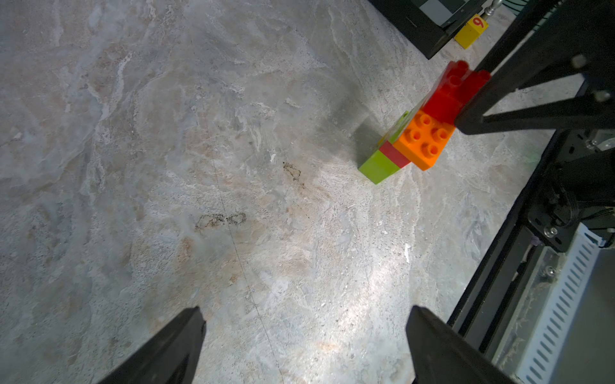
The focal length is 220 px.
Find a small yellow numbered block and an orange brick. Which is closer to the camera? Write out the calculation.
Small yellow numbered block: at (475, 27), depth ≈ 34.4 cm
Orange brick: at (421, 141), depth ≈ 16.8 cm
Depths: 16.8 < 34.4
Answer: orange brick
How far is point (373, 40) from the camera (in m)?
0.344
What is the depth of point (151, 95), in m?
0.269
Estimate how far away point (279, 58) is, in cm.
31.0
